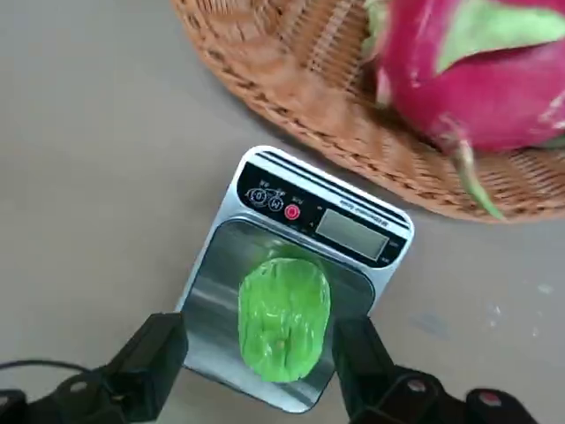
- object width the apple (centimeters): 6
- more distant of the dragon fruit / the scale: scale
